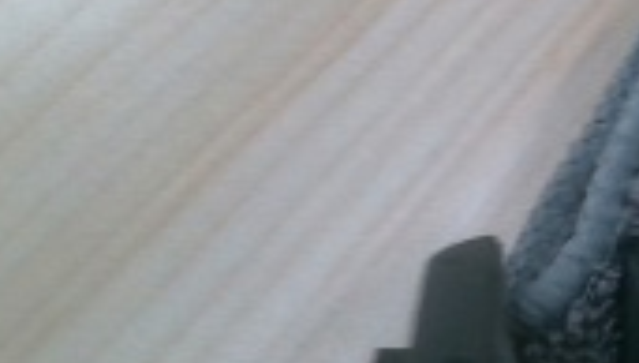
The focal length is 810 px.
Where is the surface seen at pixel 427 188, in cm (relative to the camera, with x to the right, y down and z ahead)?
(1.7, 0.1, 12.4)

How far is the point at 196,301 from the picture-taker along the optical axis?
121 mm

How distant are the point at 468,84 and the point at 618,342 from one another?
0.188 ft

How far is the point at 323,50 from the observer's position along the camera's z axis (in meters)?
0.14

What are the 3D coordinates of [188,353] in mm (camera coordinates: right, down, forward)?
(-18, 24, 117)

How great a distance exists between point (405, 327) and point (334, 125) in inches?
1.39

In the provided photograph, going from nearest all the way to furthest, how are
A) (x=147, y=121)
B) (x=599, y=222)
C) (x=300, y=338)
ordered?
(x=599, y=222)
(x=300, y=338)
(x=147, y=121)

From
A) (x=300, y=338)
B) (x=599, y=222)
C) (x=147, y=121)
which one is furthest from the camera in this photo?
(x=147, y=121)

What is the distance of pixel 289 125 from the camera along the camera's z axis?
0.435 feet

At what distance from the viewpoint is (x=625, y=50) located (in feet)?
0.42

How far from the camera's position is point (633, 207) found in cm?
9.5

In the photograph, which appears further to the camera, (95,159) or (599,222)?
(95,159)

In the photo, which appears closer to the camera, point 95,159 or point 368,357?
point 368,357

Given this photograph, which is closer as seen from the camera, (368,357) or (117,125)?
(368,357)

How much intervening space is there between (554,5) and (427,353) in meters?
0.08

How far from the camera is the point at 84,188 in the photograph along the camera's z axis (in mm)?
132

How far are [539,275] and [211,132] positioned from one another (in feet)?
0.20

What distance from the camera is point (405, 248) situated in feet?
0.39

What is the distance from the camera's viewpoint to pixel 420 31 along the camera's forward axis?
0.453ft

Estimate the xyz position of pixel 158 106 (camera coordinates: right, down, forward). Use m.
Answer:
(-0.024, -0.011, 0.137)

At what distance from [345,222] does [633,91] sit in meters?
0.05

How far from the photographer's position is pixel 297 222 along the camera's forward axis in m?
0.12

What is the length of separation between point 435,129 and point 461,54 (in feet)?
0.05
